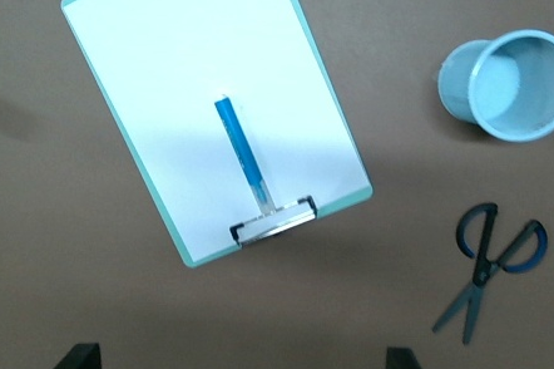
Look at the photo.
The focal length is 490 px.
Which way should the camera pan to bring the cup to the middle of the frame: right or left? right
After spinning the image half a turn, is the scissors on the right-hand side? no
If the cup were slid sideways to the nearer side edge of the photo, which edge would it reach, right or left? right
